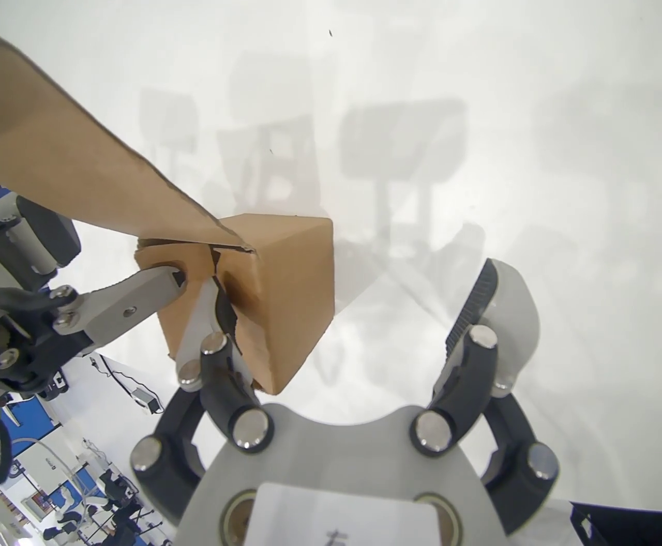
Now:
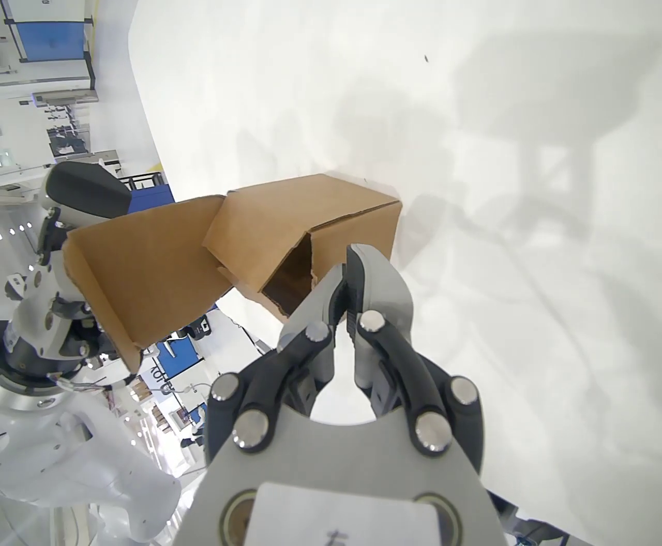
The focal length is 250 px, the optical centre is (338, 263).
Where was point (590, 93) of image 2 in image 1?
[462, 69]
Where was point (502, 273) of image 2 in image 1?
[402, 233]
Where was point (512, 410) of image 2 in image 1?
[420, 370]
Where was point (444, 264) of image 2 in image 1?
[352, 232]
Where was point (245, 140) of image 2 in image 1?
[126, 109]
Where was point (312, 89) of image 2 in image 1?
[213, 52]
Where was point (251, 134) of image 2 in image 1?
[134, 101]
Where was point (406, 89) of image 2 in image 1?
[312, 58]
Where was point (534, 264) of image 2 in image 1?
[427, 221]
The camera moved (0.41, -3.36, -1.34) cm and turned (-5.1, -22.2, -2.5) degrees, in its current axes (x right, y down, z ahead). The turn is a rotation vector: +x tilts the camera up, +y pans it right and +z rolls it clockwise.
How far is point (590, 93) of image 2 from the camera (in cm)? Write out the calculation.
Match in image 1: (462, 69)
Lens distortion: too large to triangulate
Estimated depth ≈ 9.1 cm
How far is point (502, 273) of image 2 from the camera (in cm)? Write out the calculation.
Match in image 1: (402, 233)
Lens distortion: small
Corrected for the turn = (402, 233) rotated by (5.1, 22.2, 2.5) degrees = (528, 207)
Disparity in y = 207 - 273 = -66 px
Pixels from centre = 207 - 263 = -56 px
Depth = (focal length × move down - pixels from centre × move ahead) / disparity = (250 × (-3.36) - (-56) × (-1.34)) / (-66) = (-840 - 75.04) / (-66) = -915.04 / (-66) = 13.9 cm
